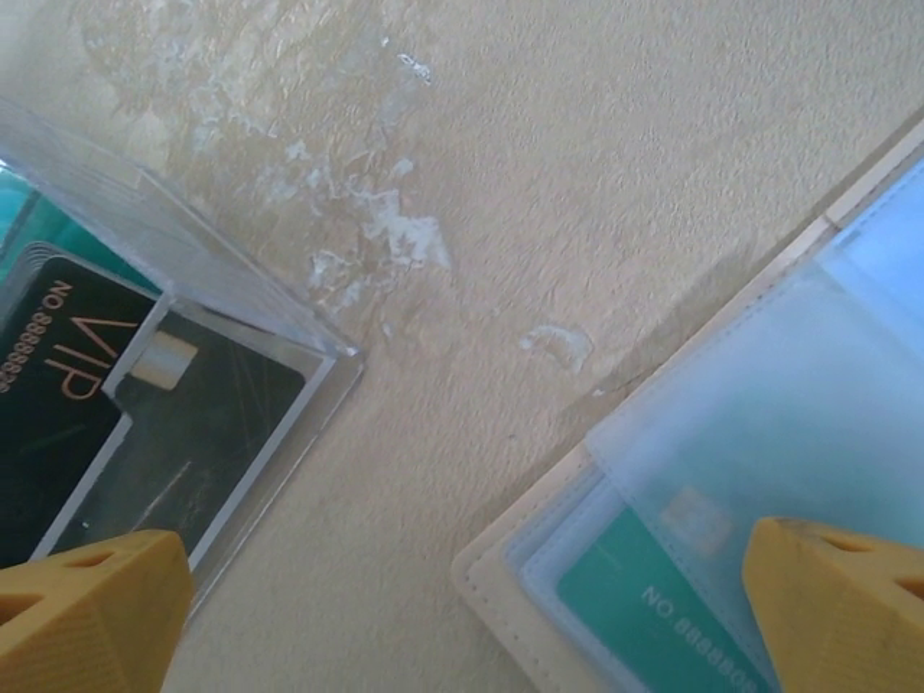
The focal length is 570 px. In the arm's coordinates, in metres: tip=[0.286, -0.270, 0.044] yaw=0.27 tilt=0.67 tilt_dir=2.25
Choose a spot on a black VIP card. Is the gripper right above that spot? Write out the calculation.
Black VIP card: pixel (72, 318)
Spot straight below the gripper: (500, 521)
Gap right in the picture ≈ -0.073 m
Gap up in the picture ≈ 0.040 m
Picture right, in the arm's axes = (cos(yaw), sin(yaw)) = (cos(0.27), sin(0.27)) = (0.964, 0.267)
Picture up, in the arm's axes = (-sin(yaw), cos(yaw)) = (-0.267, 0.964)
Move = gap right · picture right + gap up · picture up = -0.073 · (0.964, 0.267) + 0.040 · (-0.267, 0.964) = (-0.081, 0.019) m
Goal = tip + move = (0.286, -0.270) + (-0.081, 0.019) = (0.205, -0.251) m
Distance to move = √((-0.081)² + 0.019²) = 0.083 m
Lined up (within 0.02 m)? 0.083 ≥ 0.02, so no
